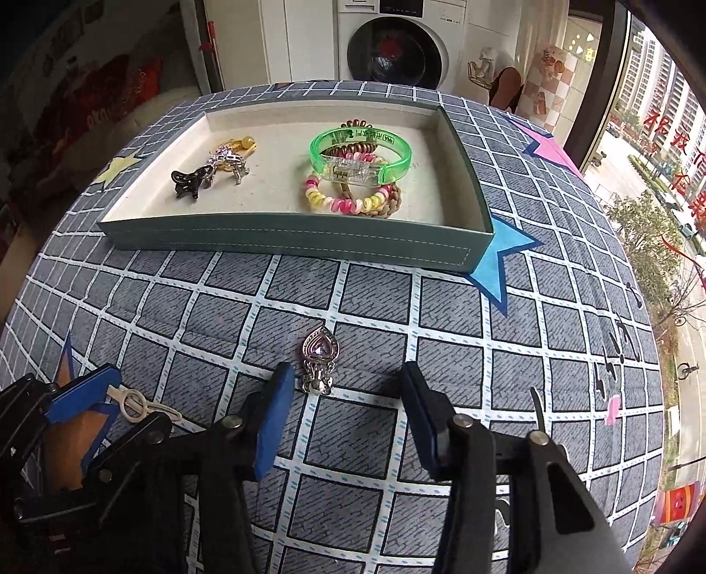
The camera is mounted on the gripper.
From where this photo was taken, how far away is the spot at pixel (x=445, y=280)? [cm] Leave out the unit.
15.3
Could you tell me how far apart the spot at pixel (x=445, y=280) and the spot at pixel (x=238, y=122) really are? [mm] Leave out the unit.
301
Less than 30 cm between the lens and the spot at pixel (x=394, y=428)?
Yes.
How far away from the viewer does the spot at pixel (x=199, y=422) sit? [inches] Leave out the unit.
4.4
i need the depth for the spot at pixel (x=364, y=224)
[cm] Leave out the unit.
13.1
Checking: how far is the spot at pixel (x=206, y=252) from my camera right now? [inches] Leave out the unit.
6.6
